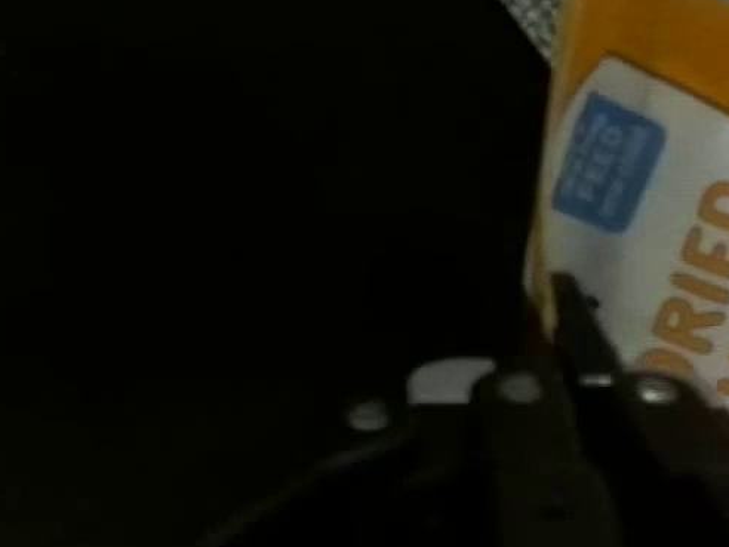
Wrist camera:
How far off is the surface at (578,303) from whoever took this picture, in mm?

About 156 mm.

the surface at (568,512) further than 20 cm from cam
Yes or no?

No.

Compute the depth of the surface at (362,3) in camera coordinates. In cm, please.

About 17.7 cm.

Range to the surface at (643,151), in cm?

About 17.0 cm.

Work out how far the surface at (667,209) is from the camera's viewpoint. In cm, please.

About 17.1 cm.

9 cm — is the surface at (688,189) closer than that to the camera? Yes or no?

No.

